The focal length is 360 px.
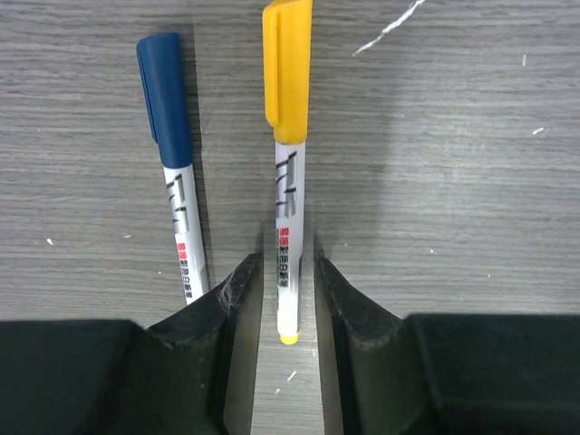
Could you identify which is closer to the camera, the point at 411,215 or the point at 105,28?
the point at 105,28

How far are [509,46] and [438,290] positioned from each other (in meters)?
0.098

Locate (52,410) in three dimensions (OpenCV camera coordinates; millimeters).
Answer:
(-22, 18, 33)

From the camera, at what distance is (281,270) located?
14.3 cm

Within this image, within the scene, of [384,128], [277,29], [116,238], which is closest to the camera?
[277,29]

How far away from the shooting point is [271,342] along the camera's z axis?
182mm

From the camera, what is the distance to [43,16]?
0.107 metres

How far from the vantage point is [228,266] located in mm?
156

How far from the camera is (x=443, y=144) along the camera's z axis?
0.398ft

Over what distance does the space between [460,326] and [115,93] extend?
12.4 centimetres

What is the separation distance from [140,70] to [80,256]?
9.4cm

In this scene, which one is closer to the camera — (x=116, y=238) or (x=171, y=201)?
(x=171, y=201)

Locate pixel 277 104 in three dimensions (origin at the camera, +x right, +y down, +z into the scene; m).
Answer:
(-0.004, -0.034, 0.106)

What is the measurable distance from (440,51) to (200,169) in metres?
0.089

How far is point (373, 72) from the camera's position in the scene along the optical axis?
11.0 cm

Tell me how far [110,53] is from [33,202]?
74 millimetres

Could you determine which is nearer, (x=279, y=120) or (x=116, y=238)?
(x=279, y=120)

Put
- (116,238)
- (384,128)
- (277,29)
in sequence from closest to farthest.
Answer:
(277,29) < (384,128) < (116,238)

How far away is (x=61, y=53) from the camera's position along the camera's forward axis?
0.113 meters

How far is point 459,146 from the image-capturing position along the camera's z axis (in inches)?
4.78

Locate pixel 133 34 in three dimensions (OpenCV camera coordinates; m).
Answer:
(-0.048, -0.057, 0.108)

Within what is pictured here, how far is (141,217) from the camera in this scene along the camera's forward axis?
0.145m
